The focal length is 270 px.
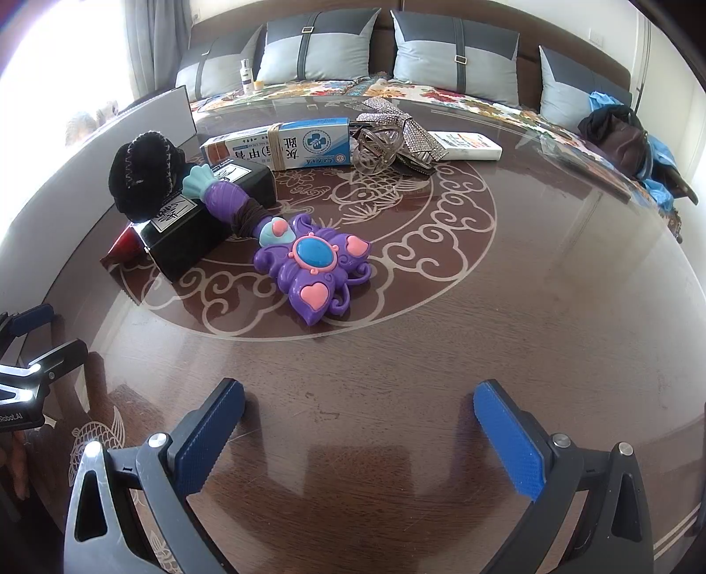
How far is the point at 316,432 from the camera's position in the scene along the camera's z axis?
0.336 feet

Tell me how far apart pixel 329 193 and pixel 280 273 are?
10.3 cm

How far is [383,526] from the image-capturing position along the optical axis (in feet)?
0.260

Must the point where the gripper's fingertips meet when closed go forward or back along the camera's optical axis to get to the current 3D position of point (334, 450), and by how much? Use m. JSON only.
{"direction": "back", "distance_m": 0.031}

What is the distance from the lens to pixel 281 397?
0.364 feet

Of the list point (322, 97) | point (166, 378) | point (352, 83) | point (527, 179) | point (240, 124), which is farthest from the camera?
point (352, 83)

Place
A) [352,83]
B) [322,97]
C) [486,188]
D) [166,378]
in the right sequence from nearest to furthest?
1. [166,378]
2. [486,188]
3. [322,97]
4. [352,83]

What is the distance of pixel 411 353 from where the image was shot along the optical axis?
0.405ft

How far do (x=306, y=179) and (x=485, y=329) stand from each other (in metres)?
0.182

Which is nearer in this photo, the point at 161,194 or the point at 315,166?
the point at 161,194

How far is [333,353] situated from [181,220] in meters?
0.121

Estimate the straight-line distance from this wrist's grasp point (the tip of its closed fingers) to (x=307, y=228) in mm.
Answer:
81

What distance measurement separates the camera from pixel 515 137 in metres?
0.322

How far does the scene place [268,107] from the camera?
395 mm

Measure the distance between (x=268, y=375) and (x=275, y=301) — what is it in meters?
0.041

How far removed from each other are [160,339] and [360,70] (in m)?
1.229

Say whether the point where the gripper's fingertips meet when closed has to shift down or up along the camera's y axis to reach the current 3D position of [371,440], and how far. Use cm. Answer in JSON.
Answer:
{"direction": "down", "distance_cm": 1.9}

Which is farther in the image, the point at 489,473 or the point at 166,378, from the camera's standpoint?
the point at 166,378

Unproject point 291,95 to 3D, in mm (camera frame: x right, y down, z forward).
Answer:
(-222, -704, 701)

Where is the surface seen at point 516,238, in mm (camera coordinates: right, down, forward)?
(116, -48, 172)

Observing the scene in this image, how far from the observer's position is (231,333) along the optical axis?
12.9cm

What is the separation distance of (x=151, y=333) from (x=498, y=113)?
1.041 meters

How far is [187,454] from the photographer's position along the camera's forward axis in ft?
0.197

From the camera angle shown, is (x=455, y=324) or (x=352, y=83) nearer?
(x=455, y=324)

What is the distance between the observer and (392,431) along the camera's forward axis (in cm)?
10.3

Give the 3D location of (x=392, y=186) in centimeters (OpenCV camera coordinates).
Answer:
(2.8, -9.5, 20.4)

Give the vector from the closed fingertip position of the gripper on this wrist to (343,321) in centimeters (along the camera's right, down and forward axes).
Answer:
(-0.8, -2.8, 0.4)
